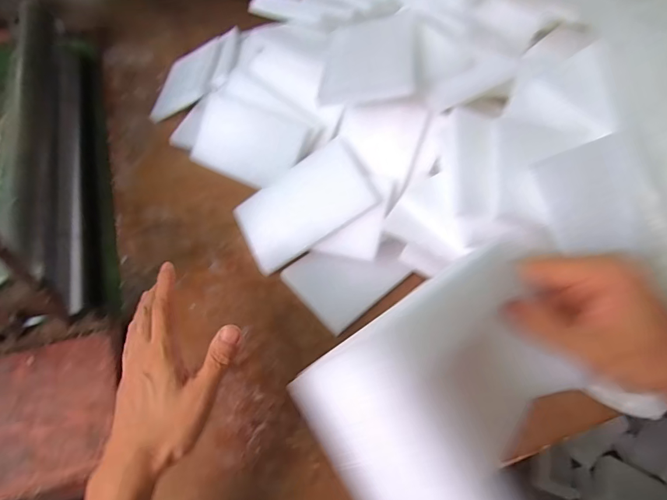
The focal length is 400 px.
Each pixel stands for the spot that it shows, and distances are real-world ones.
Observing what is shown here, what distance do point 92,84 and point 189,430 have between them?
73.2cm

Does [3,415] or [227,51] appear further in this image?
[227,51]

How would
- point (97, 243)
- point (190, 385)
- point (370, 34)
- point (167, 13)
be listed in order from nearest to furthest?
point (190, 385) → point (370, 34) → point (97, 243) → point (167, 13)

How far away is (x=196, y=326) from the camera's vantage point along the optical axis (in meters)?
0.472

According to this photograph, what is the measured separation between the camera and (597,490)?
1.106 m

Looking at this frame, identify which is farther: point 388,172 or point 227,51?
point 227,51

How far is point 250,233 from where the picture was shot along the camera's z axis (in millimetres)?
529

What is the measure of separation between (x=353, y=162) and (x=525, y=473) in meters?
1.099

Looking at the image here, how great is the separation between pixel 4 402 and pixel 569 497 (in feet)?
4.466

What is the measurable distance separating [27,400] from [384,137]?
49.8 centimetres

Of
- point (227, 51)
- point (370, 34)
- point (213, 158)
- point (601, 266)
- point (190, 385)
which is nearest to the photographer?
point (601, 266)

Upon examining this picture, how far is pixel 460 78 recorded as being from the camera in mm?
479

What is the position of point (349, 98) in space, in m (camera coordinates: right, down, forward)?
(0.018, -0.178, 0.464)

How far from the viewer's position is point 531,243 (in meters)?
0.362

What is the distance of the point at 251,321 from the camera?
48.9cm

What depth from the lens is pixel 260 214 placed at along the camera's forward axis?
53.2 centimetres

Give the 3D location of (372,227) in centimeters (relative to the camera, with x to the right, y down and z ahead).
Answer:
(4.9, -2.9, 51.4)

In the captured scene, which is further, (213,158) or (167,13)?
(167,13)

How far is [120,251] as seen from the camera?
0.531m

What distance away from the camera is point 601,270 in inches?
10.12

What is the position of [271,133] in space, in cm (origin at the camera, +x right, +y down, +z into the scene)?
(-9.5, -17.8, 59.6)

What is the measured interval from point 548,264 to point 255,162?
0.448 metres
